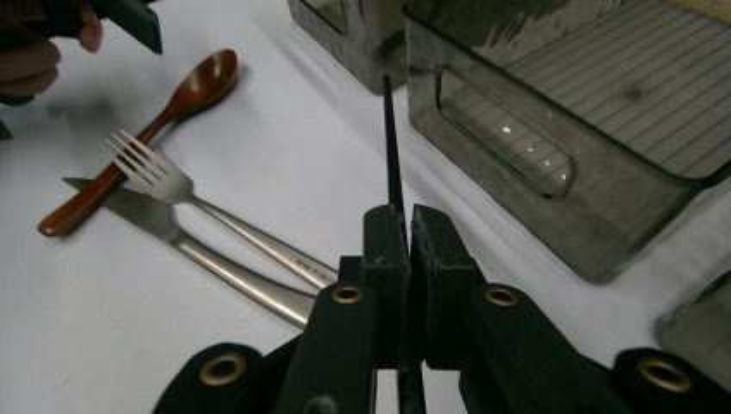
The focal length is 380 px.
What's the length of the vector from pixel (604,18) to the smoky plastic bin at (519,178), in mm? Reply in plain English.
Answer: Straight-line distance, pixel (604,18) to the smoky plastic bin at (519,178): 214 mm.
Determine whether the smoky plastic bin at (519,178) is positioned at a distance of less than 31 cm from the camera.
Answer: yes
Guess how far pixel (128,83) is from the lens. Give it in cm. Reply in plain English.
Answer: The range from the camera to pixel (128,83) is 32.2 cm.
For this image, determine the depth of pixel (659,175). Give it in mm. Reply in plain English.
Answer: The z-distance from the camera to pixel (659,175) is 116 mm.
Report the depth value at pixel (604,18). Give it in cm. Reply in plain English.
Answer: The z-distance from the camera to pixel (604,18) is 29.2 cm.
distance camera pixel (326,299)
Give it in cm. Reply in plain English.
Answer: The estimated depth of pixel (326,299) from the camera is 6.7 cm.
